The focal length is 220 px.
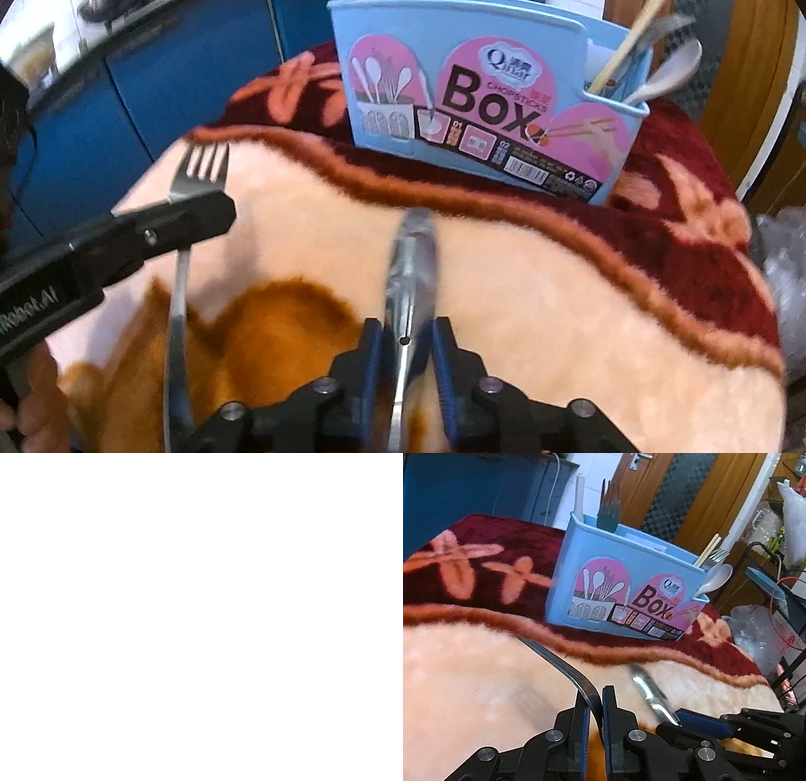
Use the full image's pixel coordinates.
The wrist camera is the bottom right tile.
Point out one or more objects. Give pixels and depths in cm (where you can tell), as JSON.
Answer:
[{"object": "wooden door", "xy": [695, 460], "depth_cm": 106.9}, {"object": "cluttered cart", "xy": [792, 611]}, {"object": "fork", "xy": [563, 667]}, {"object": "blue cabinets", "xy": [441, 496], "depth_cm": 46.0}]

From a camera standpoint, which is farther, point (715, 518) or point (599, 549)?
point (715, 518)

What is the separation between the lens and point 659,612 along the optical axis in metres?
0.24

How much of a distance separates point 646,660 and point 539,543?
0.27 m

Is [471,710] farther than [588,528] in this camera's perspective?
No

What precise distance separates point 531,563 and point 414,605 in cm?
17.5

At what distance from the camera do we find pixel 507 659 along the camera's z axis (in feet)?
0.53

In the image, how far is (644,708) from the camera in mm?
178

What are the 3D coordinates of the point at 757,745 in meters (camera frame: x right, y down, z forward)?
(0.131, 0.104, 0.130)

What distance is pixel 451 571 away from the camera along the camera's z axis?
0.22 m

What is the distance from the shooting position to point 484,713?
121 millimetres

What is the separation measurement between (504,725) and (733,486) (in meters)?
1.66

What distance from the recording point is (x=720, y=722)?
151 mm

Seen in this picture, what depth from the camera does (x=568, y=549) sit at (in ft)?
0.62

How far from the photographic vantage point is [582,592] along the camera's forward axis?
0.682 ft

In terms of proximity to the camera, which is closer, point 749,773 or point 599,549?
point 749,773

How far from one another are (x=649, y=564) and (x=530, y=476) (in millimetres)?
1024

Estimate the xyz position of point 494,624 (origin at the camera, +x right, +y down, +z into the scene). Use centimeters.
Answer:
(-9.9, 0.5, 18.3)
